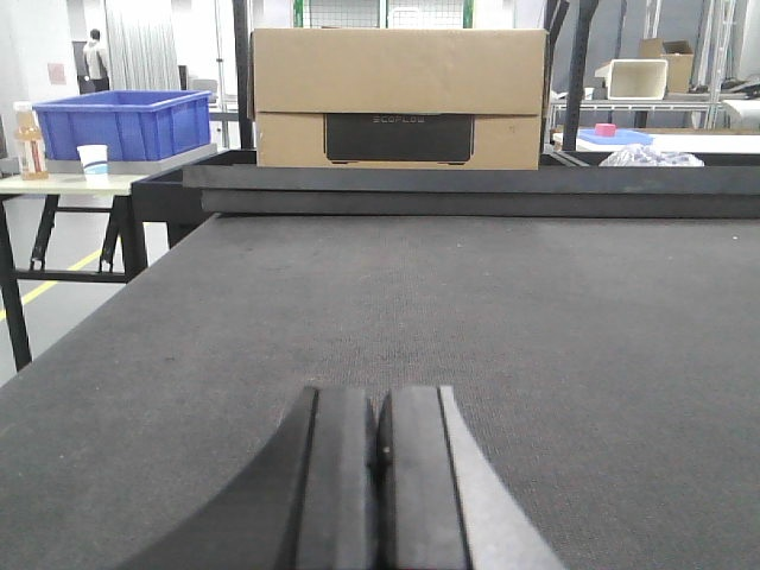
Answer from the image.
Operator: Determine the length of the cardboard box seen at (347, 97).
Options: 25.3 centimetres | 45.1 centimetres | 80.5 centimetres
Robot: 45.1 centimetres
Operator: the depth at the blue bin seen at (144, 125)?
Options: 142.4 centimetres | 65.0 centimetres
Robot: 142.4 centimetres
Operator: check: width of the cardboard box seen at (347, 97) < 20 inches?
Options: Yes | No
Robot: Yes
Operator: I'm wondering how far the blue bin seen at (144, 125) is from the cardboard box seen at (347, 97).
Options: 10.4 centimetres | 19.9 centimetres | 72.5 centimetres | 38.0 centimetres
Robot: 72.5 centimetres
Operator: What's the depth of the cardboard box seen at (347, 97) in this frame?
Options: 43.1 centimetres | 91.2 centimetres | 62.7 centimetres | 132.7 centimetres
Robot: 91.2 centimetres
